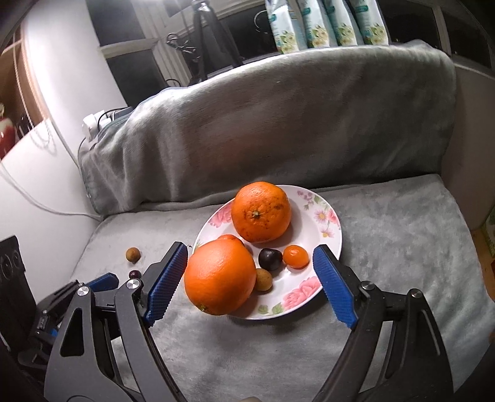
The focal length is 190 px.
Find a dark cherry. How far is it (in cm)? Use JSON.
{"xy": [270, 259], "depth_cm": 19.6}
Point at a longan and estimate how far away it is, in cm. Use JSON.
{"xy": [263, 280], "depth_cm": 18.0}
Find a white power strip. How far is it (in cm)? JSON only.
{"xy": [93, 124], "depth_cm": 30.5}
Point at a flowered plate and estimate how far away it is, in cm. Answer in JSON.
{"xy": [334, 229], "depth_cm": 18.5}
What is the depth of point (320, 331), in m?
0.135
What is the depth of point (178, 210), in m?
0.363
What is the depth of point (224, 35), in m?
0.232
